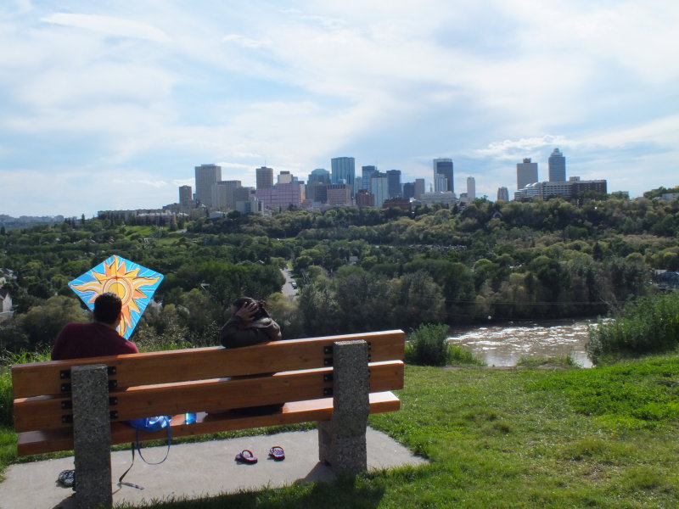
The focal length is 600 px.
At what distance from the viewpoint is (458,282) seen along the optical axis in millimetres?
43688

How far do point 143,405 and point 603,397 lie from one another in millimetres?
3611

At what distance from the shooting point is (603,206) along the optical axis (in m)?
73.8

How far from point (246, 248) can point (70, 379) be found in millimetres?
61714

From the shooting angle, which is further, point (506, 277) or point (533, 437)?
point (506, 277)

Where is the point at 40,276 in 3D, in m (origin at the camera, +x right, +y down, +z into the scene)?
(-23.12, 1.74, 46.09)

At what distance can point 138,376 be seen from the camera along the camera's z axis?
10.3 feet

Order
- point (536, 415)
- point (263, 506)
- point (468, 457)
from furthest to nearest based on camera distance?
point (536, 415) → point (468, 457) → point (263, 506)

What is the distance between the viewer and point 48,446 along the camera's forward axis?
3.08 m

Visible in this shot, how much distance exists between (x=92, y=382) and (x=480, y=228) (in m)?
77.2

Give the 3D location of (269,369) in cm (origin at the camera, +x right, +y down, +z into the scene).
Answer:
(-40, 65, 339)

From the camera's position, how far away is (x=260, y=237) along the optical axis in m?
76.6

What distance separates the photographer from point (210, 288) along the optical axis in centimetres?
3897

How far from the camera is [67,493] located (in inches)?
131

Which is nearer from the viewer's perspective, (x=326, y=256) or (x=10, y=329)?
(x=10, y=329)

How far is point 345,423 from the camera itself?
353 centimetres

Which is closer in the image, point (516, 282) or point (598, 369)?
point (598, 369)

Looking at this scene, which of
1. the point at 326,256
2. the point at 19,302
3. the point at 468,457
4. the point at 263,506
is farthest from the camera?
the point at 326,256

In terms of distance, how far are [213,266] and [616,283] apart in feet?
92.2

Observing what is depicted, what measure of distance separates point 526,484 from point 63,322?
109 feet

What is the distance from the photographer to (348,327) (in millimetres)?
40250

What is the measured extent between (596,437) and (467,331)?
117 feet

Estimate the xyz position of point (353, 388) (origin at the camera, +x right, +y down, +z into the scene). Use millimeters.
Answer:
(83, 792, 3533)
